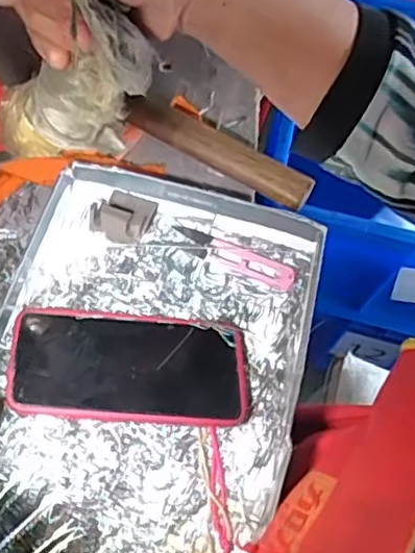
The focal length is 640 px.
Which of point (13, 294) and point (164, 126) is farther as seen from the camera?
point (164, 126)

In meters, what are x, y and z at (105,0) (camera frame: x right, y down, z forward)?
(-0.044, -0.118, 0.268)

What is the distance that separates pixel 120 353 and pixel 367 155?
20.3 centimetres

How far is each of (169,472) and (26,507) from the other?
0.316 feet

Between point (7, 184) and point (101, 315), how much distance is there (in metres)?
0.153

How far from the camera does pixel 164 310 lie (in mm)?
477

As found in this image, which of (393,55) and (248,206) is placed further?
(248,206)

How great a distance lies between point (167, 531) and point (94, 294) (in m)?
0.175

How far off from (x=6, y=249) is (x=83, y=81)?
0.241 m

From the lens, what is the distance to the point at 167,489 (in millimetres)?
422

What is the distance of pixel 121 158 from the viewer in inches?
21.46

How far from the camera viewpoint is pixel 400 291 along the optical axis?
0.943m

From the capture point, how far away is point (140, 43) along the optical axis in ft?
0.947

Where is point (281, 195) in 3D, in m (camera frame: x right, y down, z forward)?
(0.057, -0.066, 0.524)

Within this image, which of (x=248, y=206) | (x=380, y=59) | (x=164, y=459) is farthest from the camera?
(x=248, y=206)

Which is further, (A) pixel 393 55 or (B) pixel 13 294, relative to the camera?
(B) pixel 13 294

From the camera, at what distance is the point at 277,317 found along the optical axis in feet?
1.629

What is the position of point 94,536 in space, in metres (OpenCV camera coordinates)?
(-0.072, 0.163, 0.394)

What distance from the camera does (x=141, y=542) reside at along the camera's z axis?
0.403 metres

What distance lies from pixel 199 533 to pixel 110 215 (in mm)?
232

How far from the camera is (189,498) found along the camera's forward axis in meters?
0.421

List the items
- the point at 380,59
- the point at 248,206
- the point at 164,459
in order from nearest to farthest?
1. the point at 380,59
2. the point at 164,459
3. the point at 248,206

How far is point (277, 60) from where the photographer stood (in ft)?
1.064
